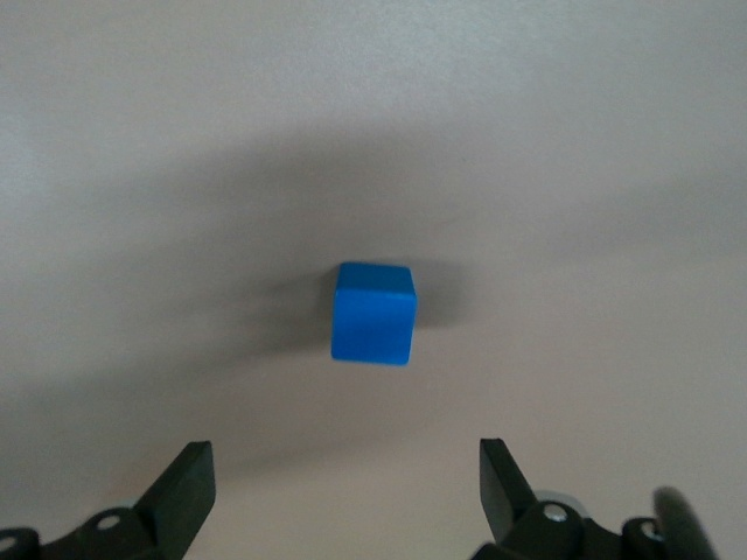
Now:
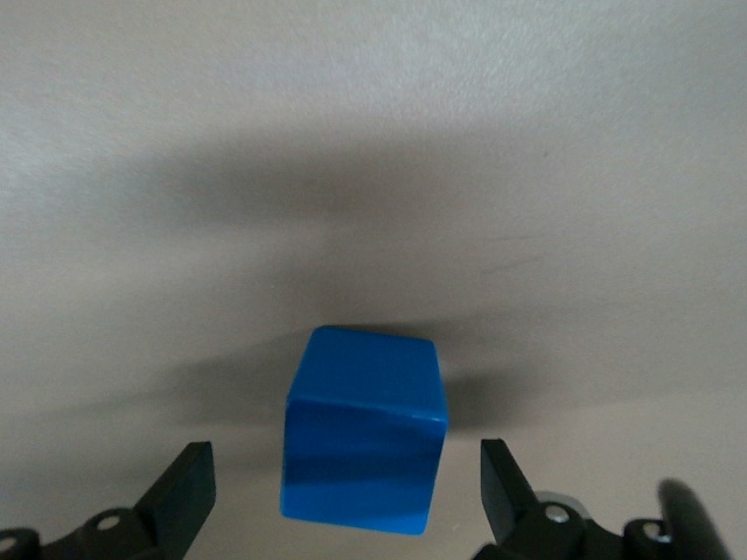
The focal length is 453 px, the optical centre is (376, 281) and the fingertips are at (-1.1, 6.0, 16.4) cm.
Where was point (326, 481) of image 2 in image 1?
[355, 334]
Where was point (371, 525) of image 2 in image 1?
[379, 360]
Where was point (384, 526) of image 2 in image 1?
[386, 360]
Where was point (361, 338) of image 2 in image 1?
[368, 267]
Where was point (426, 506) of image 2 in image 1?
[408, 348]
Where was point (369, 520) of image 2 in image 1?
[377, 357]
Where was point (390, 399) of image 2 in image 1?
[387, 291]
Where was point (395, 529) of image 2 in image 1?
[391, 362]
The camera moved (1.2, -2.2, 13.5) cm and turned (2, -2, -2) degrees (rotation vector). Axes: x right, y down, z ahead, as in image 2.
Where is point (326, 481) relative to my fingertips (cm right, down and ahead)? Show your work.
Same point in image 1: (355, 334)
Lens distortion: small
Without the rotation = (355, 334) rotated by (-2, 2, 2) degrees = (369, 350)
Disparity in y = 350 − 481 = -131 px
Pixels from centre = 350 − 281 = 69 px
Depth = (focal length × move down − pixels from centre × move ahead) ÷ disparity = (453 × (-2.2) − 69 × 13.5) ÷ (-131) = (-996.6 − 931.5) ÷ (-131) = -1928.1 ÷ (-131) = 14.7 cm
Right of the camera = (x − centre x) × depth ÷ focal length = (326 − 376) × 14.7 ÷ 453 = -1.6 cm
Down from the camera = (y − centre y) × depth ÷ focal length = (481 − 281) × 14.7 ÷ 453 = 6.5 cm
From the fingertips = (right, down, depth) − fingertips = (-1.6, 6.5, 14.7) − (-1.1, 6.0, 16.4) = (-0.5, 0.5, -1.7) cm
Between the fingers? yes
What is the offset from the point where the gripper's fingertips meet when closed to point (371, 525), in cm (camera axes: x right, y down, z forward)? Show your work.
Same point in image 1: (379, 360)
Lens distortion: small
Without the rotation = (379, 360) rotated by (-2, 2, 2) degrees = (392, 377)
Disparity in y = 377 − 525 = -148 px
Pixels from centre = 377 − 281 = 96 px
Depth = (focal length × move down − pixels from centre × move ahead) ÷ disparity = (453 × (-2.2) − 96 × 13.5) ÷ (-148) = (-996.6 − 1296) ÷ (-148) = -2292.6 ÷ (-148) = 15.5 cm
Right of the camera = (x − centre x) × depth ÷ focal length = (371 − 376) × 15.5 ÷ 453 = -0.2 cm
Down from the camera = (y − centre y) × depth ÷ focal length = (525 − 281) × 15.5 ÷ 453 = 8.3 cm
From the fingertips = (right, down, depth) − fingertips = (-0.2, 8.3, 15.5) − (-1.1, 6.0, 16.4) = (0.9, 2.3, -0.9) cm
Between the fingers? no
